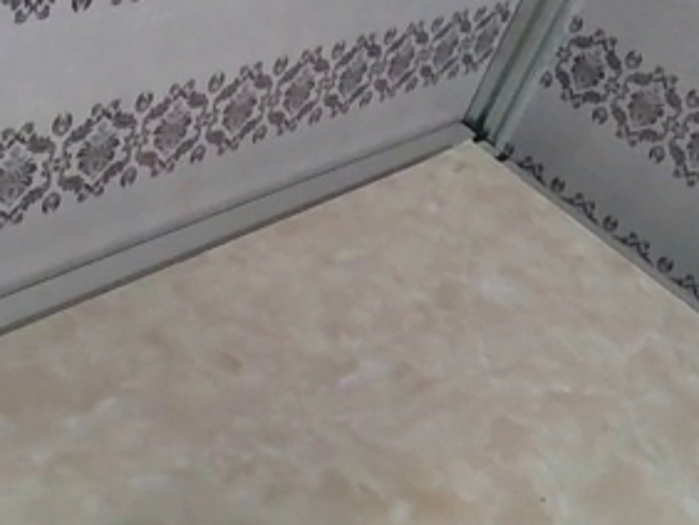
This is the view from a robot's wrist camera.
**Question:** How far back from the lens is the spot at (x=115, y=226)?
**Answer:** About 63.2 centimetres.

**Question:** From the camera's point of view, which is nearer: the spot at (x=11, y=345) or the spot at (x=291, y=125)?
**Answer:** Closer: the spot at (x=11, y=345)

**Question:** Quick one: the spot at (x=655, y=256) nearer the lens than the spot at (x=229, y=209)?
**Answer:** Nope.

**Question:** How much farther off is the spot at (x=462, y=328) than the spot at (x=521, y=513)?
**Answer:** It's 10.9 centimetres deeper.

**Question:** Between the spot at (x=229, y=209) and the spot at (x=462, y=328), what's the distance?
**Answer:** Somewhere around 18.7 centimetres.

